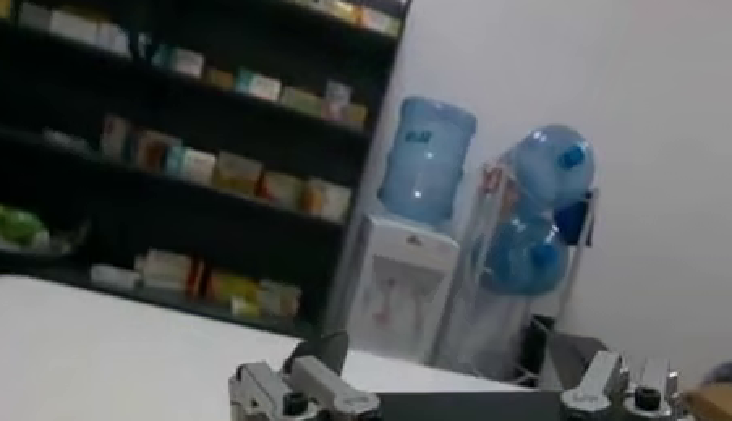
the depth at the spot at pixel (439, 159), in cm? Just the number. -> 172.5
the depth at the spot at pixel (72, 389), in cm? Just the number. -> 43.8
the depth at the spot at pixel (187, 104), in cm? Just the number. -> 193.3
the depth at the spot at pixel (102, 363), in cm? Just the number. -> 49.1
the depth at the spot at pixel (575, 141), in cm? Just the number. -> 161.0
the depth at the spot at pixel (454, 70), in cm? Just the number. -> 199.3
